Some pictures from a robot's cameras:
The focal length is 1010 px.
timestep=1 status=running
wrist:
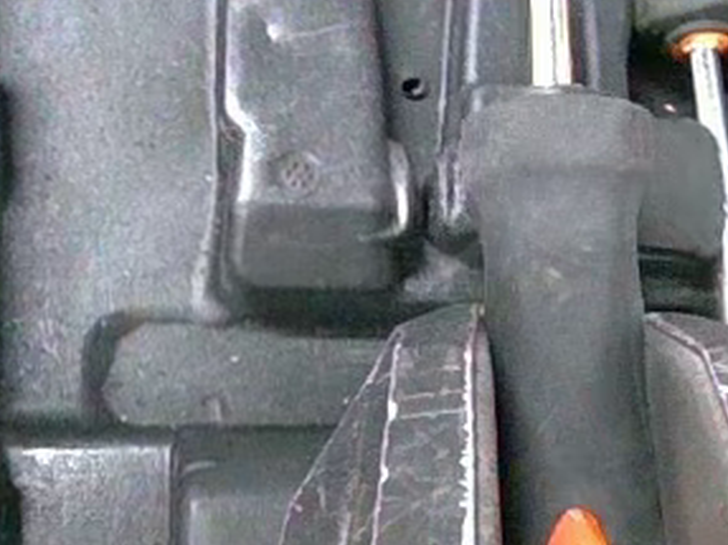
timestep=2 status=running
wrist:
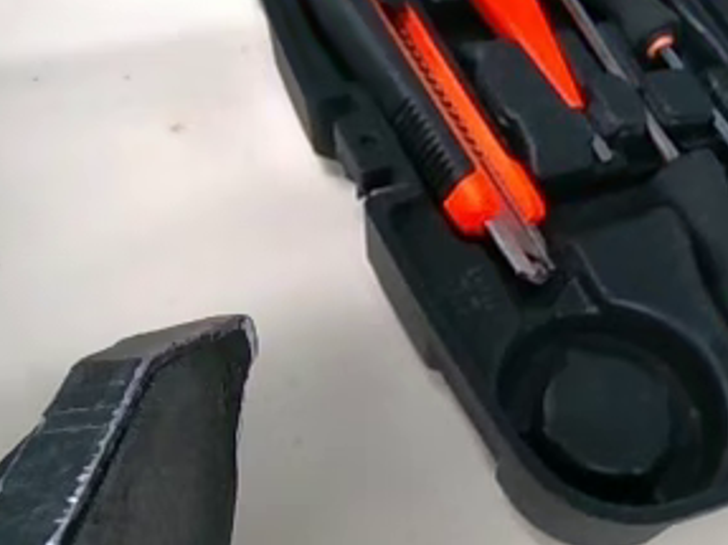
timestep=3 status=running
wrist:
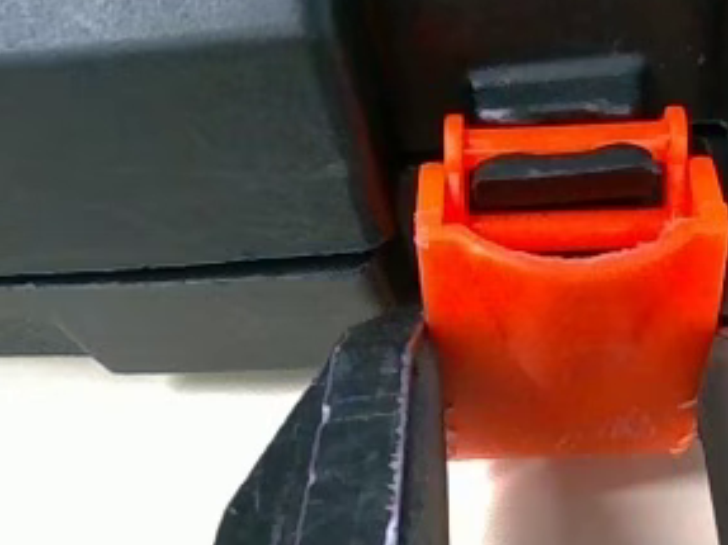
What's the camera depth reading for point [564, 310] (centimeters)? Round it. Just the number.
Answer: 9
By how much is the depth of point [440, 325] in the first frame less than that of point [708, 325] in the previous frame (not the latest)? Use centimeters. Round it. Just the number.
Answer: 15
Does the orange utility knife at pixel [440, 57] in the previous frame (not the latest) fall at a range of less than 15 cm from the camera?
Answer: No
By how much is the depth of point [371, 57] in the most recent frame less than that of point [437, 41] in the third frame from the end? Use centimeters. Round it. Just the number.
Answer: 4
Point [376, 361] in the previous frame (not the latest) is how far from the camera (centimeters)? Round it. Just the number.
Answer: 26
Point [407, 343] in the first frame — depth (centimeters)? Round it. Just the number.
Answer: 10
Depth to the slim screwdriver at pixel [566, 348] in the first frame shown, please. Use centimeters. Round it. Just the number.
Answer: 10
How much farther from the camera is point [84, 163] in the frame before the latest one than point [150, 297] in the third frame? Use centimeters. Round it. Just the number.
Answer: 18
